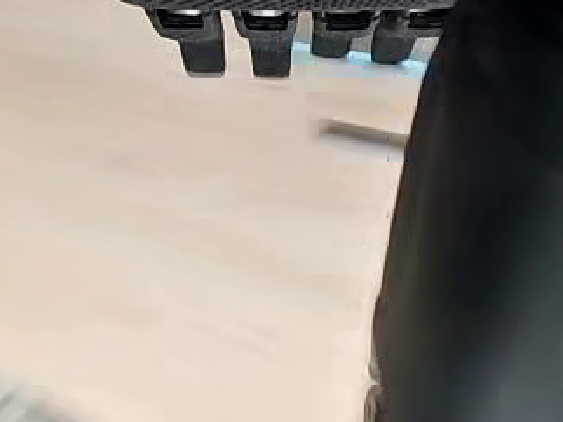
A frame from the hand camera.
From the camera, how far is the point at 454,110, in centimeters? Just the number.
5.3
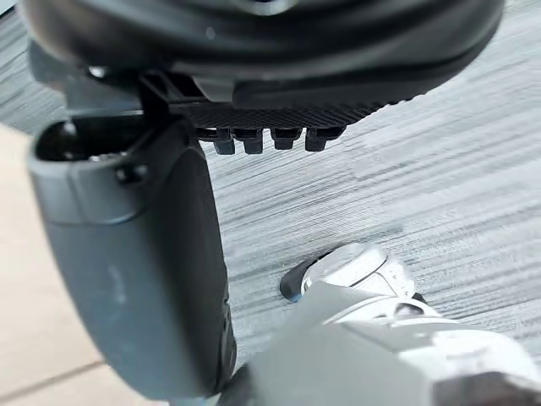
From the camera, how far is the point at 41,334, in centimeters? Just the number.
40.6
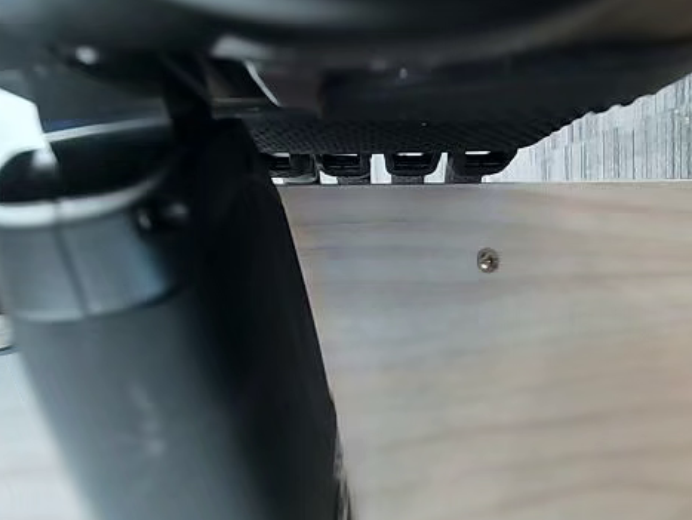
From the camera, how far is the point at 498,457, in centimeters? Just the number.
11.1
